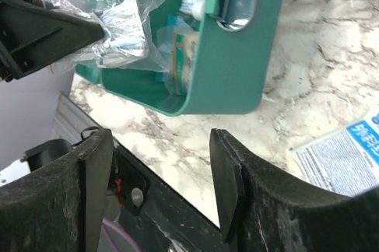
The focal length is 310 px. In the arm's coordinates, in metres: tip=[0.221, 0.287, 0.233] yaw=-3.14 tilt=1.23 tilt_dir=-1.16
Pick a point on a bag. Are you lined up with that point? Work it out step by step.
Bag: at (120, 26)
Going straight down, the gripper lands at: (323, 140)
Gap right in the picture ≈ -0.098 m
Gap up in the picture ≈ 0.096 m
Picture right, in the arm's axes = (cos(yaw), sin(yaw)) = (cos(-3.14), sin(-3.14)) = (-1.000, -0.002)
Picture up, in the arm's axes = (-sin(yaw), cos(yaw)) = (0.002, -1.000)
Move = gap right * picture right + gap up * picture up = -0.098 * (-1.000, -0.002) + 0.096 * (0.002, -1.000) = (0.098, -0.096) m
Target = tip + move = (0.221, 0.287) + (0.098, -0.096) = (0.319, 0.191) m
Length of the move = sqrt(0.098^2 + (-0.096)^2) = 0.137 m
Lined up (within 0.02 m)? 0.137 >= 0.02, so no
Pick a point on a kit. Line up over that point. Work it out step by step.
Kit: at (236, 57)
Going straight down, the gripper lands at: (323, 140)
Gap right in the picture ≈ -0.054 m
Gap up in the picture ≈ 0.079 m
Picture right, in the arm's axes = (cos(yaw), sin(yaw)) = (cos(-3.14), sin(-3.14)) = (-1.000, -0.002)
Picture up, in the arm's axes = (-sin(yaw), cos(yaw)) = (0.002, -1.000)
Move = gap right * picture right + gap up * picture up = -0.054 * (-1.000, -0.002) + 0.079 * (0.002, -1.000) = (0.054, -0.079) m
Target = tip + move = (0.221, 0.287) + (0.054, -0.079) = (0.275, 0.208) m
Length of the move = sqrt(0.054^2 + (-0.079)^2) = 0.096 m
Lined up before the move (within 0.02 m)? 0.096 >= 0.02, so no
